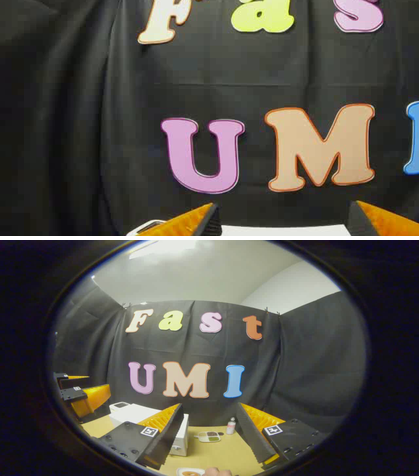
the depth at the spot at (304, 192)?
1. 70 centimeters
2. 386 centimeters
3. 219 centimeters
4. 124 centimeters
1.
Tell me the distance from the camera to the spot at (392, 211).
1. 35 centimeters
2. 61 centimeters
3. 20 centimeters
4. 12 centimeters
2.
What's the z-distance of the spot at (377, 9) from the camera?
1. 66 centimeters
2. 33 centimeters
1.
